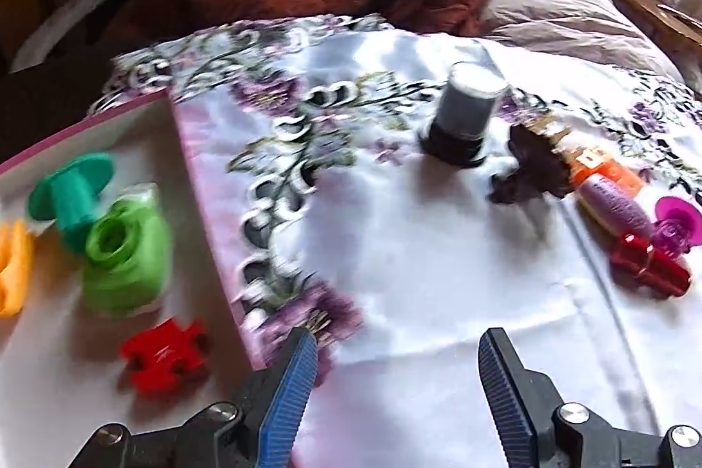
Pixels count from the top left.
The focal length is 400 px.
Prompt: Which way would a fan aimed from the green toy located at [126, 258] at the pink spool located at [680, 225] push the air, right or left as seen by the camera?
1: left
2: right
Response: 2

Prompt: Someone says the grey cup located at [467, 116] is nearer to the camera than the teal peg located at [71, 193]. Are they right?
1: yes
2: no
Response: 2

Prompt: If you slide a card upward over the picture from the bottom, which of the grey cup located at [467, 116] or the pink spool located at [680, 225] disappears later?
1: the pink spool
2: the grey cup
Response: 2

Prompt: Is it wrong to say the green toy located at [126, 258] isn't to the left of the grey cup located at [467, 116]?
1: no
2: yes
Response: 2

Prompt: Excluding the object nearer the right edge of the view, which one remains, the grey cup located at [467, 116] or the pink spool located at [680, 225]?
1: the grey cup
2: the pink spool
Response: 1

